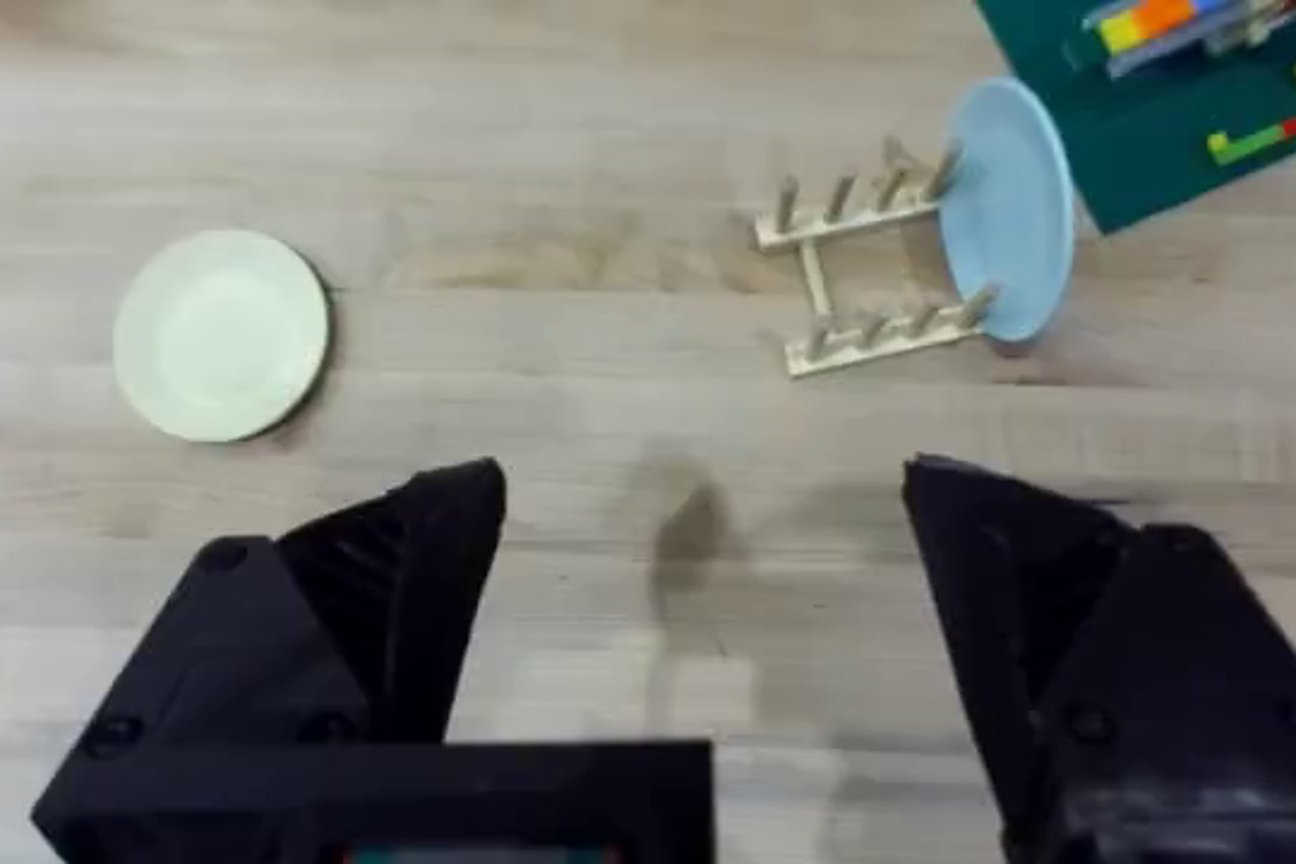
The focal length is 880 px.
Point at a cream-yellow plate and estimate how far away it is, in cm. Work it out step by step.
Position in the image: (222, 334)
Edges: (116, 336), (327, 336)
Apparent size = 327 - 116 = 211 px
True size: about 11.6 cm
Distance from the camera = focal length * true size / apparent size = 880 * 11.6 / 211 = 48.4 cm
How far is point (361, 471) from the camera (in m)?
0.453
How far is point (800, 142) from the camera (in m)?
0.468
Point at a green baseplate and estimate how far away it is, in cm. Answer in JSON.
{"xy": [1138, 121], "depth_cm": 45.6}
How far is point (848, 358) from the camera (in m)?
0.433
